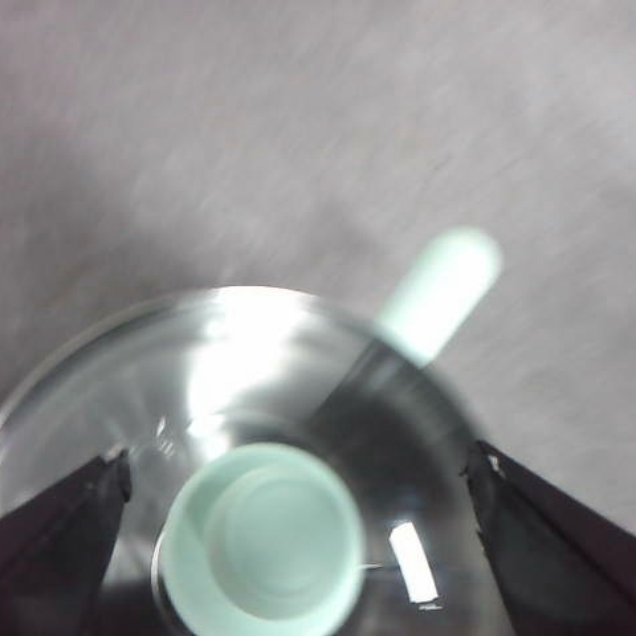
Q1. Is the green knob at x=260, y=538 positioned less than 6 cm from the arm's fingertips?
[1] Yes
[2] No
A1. [1]

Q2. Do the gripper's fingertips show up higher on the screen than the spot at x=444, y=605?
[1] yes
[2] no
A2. [1]

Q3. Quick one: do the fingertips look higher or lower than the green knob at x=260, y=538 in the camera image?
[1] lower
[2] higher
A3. [2]

